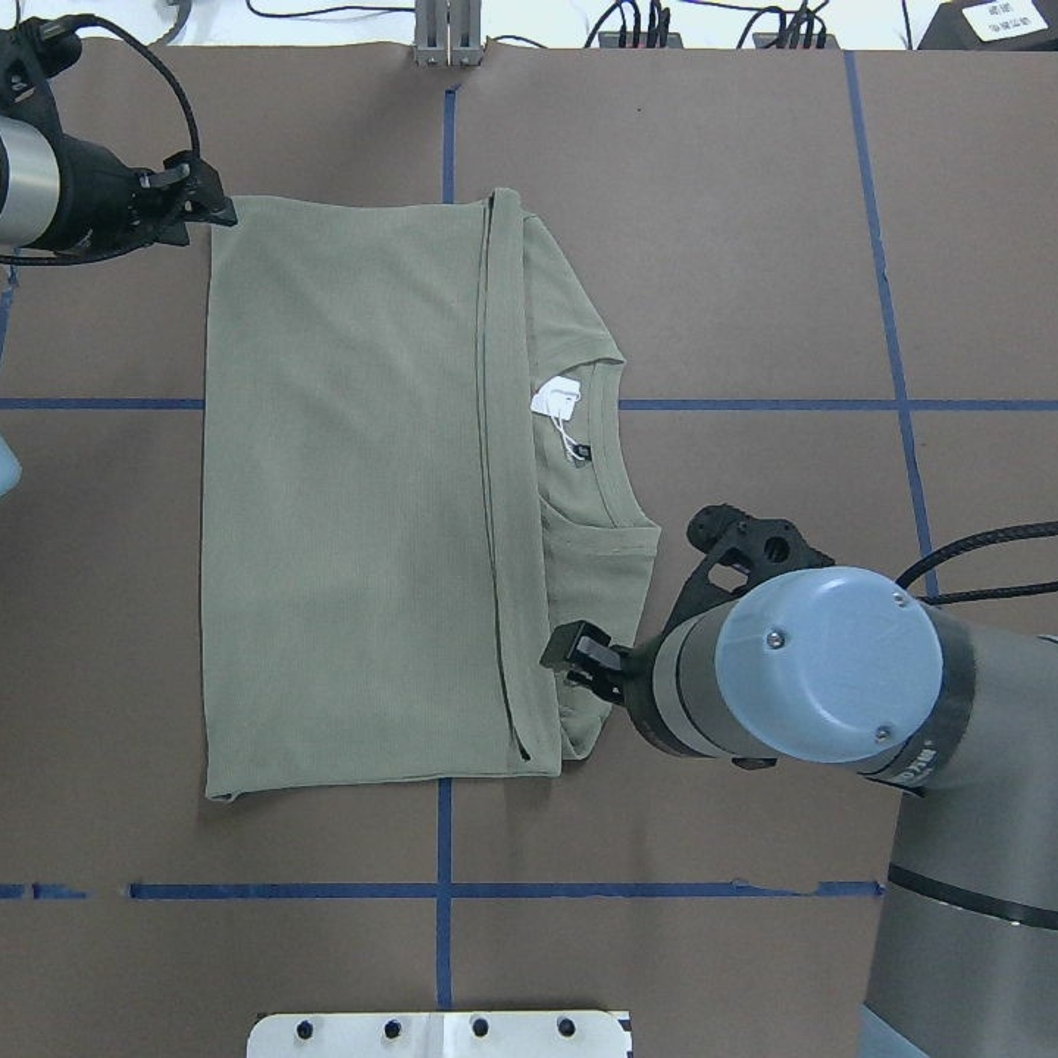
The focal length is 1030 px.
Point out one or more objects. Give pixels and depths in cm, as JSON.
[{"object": "white paper price tag", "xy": [557, 398], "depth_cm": 89.7}, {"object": "aluminium frame post", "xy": [447, 33], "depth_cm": 99.1}, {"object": "black labelled box", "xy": [988, 25], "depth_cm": 110.0}]
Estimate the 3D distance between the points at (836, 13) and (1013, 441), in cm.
61.2
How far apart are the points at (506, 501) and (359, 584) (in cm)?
14.0
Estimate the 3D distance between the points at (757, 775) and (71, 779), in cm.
52.6
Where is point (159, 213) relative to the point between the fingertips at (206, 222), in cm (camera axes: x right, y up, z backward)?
-0.6, -2.4, 10.2
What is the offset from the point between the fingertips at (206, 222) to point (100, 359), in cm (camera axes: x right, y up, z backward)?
-11.9, -9.1, -9.8
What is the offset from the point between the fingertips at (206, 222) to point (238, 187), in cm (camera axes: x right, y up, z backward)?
-1.4, 8.5, -17.3
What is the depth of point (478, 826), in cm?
77.3
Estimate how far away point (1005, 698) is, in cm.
41.9
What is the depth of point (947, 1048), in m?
0.410
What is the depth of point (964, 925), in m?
0.417
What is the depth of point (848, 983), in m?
0.737
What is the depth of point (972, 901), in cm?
41.7
